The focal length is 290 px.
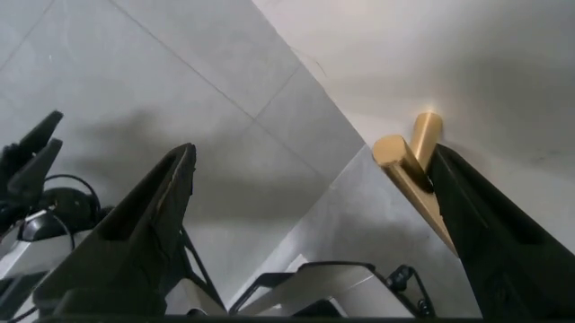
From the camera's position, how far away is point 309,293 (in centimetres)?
66.1

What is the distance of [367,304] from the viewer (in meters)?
0.604
